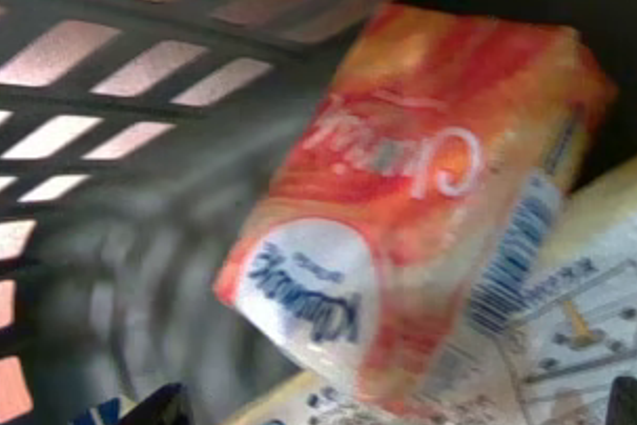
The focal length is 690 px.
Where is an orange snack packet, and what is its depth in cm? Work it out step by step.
Location: (396, 228)
Edges: (320, 371), (526, 26)
Size in pixels = sqrt((526 - 320)^2 + (371 - 26)^2) = 402 px
Real size ≈ 7.4 cm
Distance = focal length * real size / size in pixels = 690 * 7.4 / 402 = 12.7 cm
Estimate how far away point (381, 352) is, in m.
0.116
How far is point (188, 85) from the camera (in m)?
0.162
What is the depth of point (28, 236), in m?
0.215
